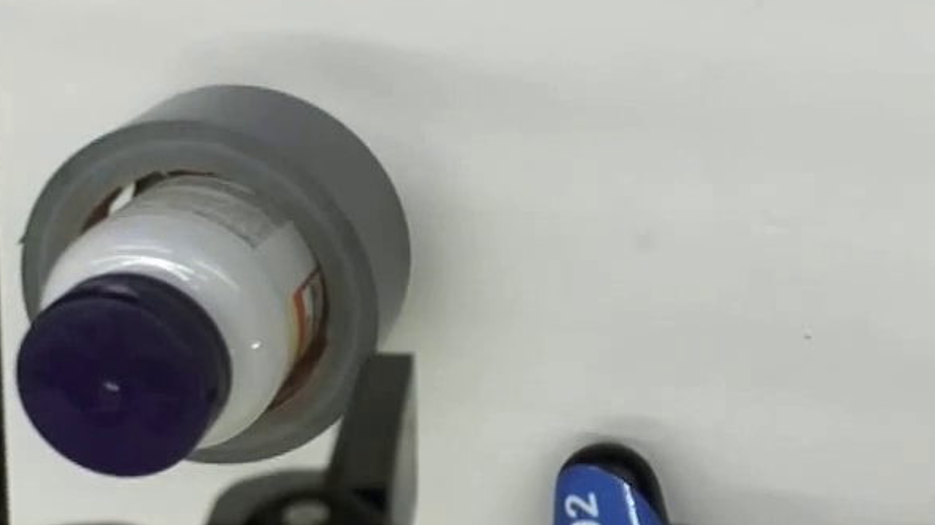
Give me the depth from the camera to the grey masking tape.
307 millimetres.

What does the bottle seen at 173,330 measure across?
The bottle seen at 173,330: about 80 millimetres.

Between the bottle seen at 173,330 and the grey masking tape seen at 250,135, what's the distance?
Just about 76 millimetres.

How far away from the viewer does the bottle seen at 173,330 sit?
About 249 millimetres from the camera.

